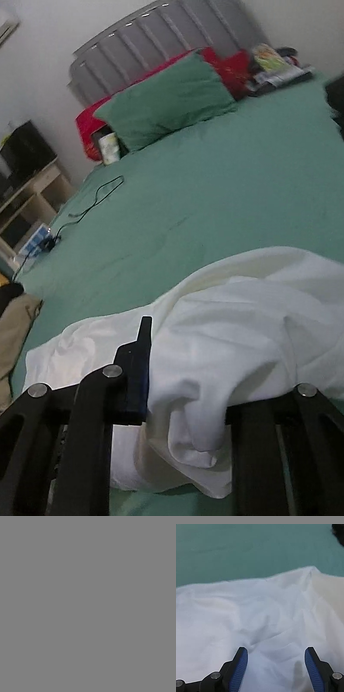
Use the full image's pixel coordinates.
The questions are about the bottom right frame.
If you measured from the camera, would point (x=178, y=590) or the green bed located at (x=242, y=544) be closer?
Point (x=178, y=590).
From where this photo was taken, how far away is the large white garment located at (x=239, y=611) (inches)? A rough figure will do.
Approximately 7in.
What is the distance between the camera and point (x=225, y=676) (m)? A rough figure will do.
Approximately 0.07m.
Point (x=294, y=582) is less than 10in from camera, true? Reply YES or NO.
YES.
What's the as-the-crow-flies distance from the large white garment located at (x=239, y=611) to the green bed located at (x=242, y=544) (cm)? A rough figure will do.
Approximately 23cm.
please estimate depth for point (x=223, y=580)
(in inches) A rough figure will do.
Approximately 9in.
